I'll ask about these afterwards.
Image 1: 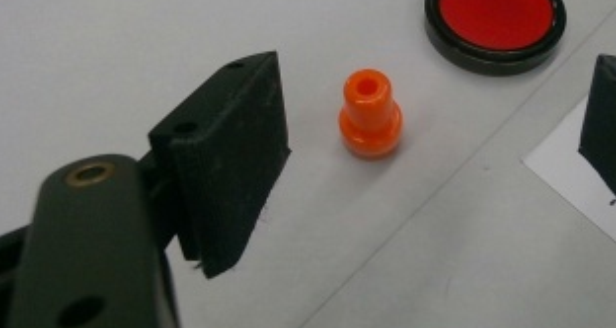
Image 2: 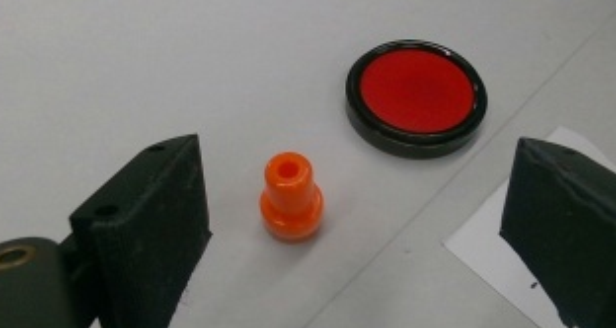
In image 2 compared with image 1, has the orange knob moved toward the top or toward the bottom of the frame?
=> toward the bottom
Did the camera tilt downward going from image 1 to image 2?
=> no
